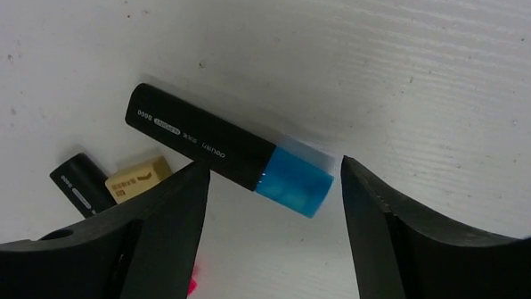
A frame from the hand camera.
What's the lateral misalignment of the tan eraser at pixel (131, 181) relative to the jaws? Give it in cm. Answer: About 7.7 cm left, I think.
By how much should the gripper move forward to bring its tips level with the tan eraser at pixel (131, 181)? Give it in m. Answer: 0.014 m forward.
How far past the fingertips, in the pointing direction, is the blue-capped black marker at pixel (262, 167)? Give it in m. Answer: About 0.009 m, forward only.
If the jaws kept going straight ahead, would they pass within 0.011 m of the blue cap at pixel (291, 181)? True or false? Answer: False
